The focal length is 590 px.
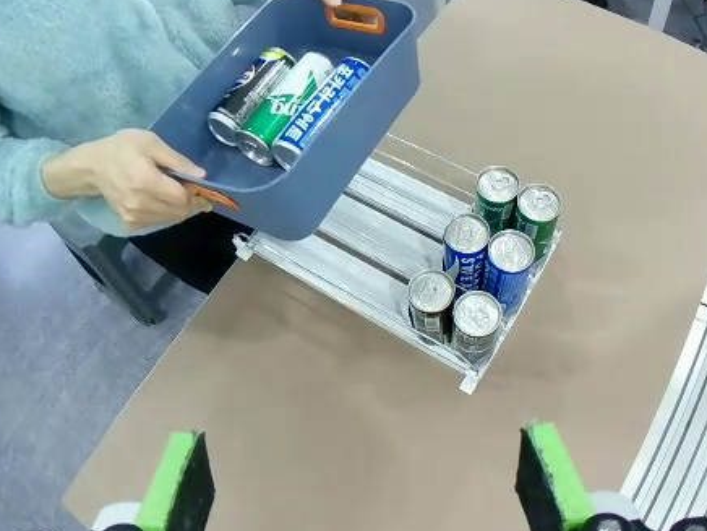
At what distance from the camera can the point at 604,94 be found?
86.7cm

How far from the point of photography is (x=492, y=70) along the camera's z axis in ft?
3.007

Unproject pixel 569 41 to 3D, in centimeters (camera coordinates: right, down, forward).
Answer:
(38.0, -39.4, 92.9)

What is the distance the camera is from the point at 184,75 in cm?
72.7

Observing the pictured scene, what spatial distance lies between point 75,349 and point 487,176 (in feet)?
5.308

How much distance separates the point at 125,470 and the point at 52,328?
136.1cm

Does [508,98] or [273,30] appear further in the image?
[508,98]

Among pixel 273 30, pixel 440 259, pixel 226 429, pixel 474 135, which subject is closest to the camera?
pixel 273 30

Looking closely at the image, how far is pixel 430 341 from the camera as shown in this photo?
702 millimetres

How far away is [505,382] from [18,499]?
1660 mm

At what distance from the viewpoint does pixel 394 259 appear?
2.566 ft

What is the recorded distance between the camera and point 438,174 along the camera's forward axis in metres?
0.837

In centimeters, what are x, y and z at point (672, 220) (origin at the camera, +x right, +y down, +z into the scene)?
(45.9, -6.4, 75.5)

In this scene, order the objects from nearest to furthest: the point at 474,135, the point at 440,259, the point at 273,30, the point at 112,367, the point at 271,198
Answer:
1. the point at 271,198
2. the point at 273,30
3. the point at 440,259
4. the point at 474,135
5. the point at 112,367

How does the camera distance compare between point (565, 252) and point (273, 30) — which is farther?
point (565, 252)

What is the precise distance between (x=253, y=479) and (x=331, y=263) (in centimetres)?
30.3

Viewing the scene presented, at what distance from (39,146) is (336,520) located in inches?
21.34

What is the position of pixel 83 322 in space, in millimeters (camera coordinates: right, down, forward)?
(-919, 195, 1840)

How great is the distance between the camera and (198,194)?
0.555 m

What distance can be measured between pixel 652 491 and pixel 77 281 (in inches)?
73.42

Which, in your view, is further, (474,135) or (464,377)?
(474,135)

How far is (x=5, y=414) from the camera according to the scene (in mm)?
1709

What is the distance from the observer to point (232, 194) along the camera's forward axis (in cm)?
52.7
